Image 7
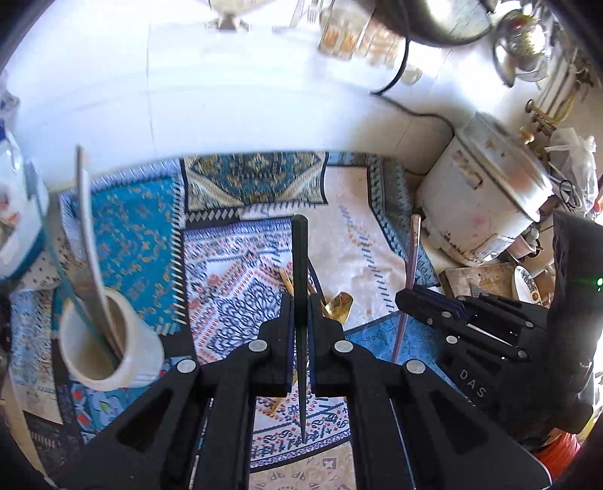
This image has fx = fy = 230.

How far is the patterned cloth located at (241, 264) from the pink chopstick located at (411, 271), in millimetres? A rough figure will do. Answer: 209
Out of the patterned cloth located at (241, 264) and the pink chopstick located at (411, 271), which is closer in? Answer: pink chopstick
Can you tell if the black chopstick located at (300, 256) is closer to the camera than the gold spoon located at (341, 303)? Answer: yep
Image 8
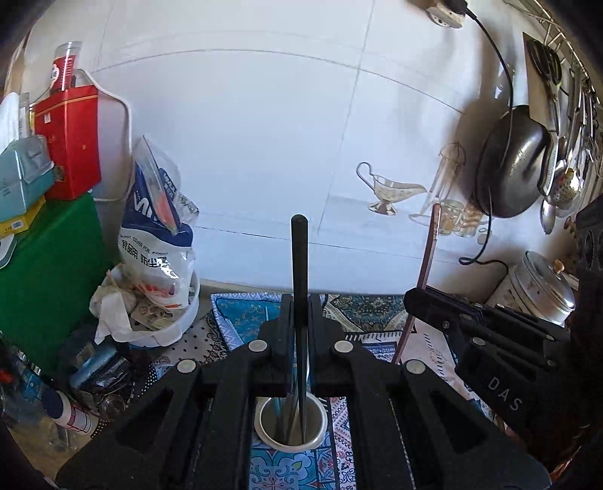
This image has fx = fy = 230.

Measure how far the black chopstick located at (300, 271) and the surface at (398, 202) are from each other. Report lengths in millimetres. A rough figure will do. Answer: 314
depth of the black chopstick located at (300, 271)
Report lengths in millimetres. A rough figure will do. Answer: 105
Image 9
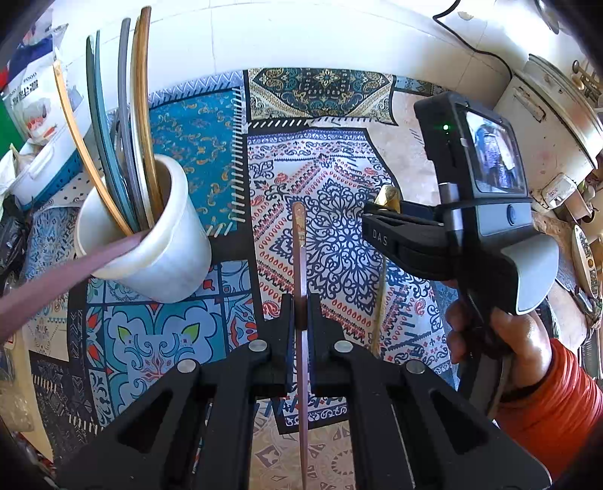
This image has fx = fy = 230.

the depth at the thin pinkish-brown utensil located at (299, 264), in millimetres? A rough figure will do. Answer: 120
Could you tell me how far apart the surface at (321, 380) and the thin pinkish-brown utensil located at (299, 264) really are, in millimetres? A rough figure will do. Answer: 64
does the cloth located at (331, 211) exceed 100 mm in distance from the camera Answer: yep
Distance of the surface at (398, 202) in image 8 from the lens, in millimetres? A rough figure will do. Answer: 361
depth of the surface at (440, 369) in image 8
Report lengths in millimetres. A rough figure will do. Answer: 393
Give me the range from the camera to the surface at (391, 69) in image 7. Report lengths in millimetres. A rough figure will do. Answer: 262
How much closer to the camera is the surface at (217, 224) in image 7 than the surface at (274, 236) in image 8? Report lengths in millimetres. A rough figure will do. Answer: 71
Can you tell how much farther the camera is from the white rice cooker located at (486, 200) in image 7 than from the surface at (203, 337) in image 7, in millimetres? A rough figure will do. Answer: 59
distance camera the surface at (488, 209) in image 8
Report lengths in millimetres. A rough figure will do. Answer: 313
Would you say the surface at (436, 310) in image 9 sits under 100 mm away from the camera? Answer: nope
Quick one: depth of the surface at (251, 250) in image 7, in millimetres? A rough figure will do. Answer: 313
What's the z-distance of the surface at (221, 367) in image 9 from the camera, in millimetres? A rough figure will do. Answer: 70
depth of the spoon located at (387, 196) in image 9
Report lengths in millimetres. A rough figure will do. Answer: 238
